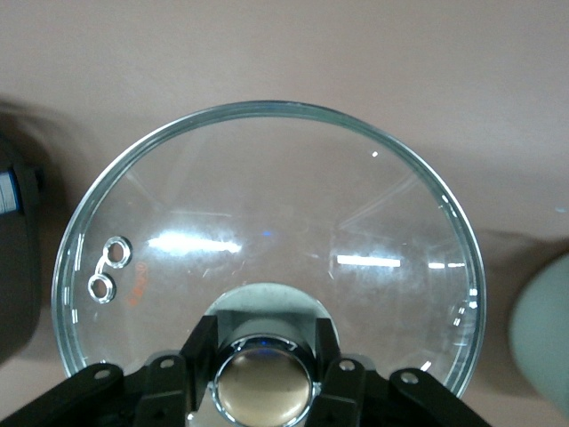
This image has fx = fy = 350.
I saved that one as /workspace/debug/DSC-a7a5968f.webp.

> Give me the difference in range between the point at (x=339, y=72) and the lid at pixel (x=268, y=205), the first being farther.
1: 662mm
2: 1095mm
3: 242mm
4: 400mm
3
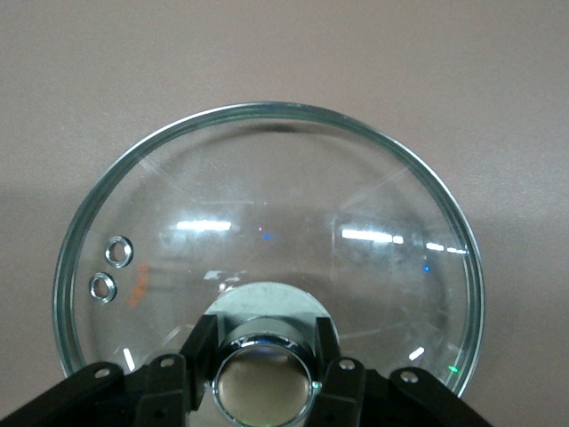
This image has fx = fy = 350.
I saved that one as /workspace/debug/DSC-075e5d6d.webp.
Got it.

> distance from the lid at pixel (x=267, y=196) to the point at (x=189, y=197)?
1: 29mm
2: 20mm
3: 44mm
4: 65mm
3
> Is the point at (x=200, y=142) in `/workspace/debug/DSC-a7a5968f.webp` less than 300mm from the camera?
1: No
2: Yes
2
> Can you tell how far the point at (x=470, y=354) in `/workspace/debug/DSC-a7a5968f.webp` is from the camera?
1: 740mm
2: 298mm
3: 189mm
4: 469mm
3
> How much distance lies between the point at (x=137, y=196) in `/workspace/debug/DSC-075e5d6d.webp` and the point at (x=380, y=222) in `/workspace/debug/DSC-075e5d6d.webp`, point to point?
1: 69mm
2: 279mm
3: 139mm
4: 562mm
3
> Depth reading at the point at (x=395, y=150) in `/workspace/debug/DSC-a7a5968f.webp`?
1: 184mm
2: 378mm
1
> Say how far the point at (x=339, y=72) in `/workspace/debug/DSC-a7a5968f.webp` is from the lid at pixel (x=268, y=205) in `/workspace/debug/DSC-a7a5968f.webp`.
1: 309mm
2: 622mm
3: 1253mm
1
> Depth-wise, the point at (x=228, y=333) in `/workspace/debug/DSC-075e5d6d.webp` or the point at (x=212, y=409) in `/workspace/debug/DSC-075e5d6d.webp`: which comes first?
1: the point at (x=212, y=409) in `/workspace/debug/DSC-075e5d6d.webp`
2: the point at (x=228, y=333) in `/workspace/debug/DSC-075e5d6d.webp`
2
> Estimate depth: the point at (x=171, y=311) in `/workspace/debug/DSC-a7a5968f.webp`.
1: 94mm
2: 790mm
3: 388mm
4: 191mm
4
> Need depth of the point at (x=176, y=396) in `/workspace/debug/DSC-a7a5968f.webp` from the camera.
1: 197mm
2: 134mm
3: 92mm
3
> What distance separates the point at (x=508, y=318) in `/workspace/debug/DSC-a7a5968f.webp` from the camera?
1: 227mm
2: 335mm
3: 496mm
3
